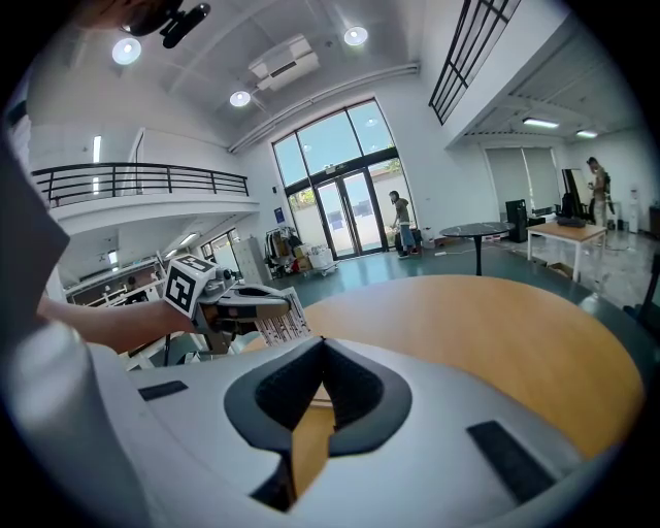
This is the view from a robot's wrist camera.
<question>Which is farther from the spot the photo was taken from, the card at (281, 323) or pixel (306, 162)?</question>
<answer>Pixel (306, 162)</answer>
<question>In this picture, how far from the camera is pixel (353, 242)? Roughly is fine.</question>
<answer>4.4 meters</answer>
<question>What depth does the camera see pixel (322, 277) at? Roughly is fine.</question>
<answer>3.7 meters</answer>
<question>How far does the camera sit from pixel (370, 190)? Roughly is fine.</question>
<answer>3.9 meters</answer>
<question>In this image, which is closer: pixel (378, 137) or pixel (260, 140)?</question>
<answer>Pixel (378, 137)</answer>
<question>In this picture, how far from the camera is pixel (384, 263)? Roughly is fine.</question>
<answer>3.4 meters</answer>
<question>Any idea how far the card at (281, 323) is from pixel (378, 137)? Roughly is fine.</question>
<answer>4.8 meters</answer>
